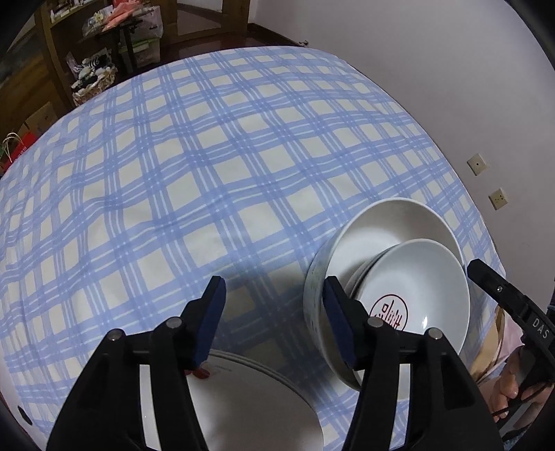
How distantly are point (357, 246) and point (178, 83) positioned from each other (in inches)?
12.77

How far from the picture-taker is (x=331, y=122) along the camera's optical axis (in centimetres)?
24.7

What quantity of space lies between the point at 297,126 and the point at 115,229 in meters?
0.228

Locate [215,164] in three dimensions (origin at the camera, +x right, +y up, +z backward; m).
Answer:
(-0.058, 0.060, -0.198)

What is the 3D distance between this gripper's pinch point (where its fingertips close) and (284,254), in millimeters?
48

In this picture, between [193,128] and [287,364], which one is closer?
[287,364]

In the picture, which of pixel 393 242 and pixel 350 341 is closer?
pixel 350 341

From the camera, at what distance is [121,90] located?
9.23 inches

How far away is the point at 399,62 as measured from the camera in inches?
27.52

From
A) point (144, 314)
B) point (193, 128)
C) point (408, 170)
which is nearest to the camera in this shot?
point (144, 314)

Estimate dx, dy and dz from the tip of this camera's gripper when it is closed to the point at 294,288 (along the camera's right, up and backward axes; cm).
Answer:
(1.6, -1.7, -3.9)

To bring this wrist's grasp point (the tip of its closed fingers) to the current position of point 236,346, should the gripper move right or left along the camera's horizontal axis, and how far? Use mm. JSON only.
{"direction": "left", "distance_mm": 30}

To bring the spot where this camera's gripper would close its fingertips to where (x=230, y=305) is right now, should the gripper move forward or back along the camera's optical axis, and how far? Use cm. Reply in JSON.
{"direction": "forward", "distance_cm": 2.8}

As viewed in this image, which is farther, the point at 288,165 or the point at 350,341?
the point at 288,165

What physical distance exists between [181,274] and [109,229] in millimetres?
89

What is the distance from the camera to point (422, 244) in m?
0.125

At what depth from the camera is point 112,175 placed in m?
0.181

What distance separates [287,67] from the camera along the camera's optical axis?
0.964 feet

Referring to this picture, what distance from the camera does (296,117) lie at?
241 mm

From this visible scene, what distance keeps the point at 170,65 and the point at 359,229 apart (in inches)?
15.79

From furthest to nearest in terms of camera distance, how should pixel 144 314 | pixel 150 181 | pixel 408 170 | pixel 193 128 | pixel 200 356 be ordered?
pixel 408 170
pixel 193 128
pixel 150 181
pixel 144 314
pixel 200 356

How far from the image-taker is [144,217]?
0.170m

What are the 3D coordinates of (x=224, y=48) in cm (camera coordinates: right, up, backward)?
(-38.2, 134.8, -117.8)

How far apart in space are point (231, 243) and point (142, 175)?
0.121 meters

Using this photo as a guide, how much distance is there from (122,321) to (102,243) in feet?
0.247

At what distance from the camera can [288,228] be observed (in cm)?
18.4

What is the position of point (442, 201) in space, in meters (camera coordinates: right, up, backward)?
(0.242, 0.036, -0.238)
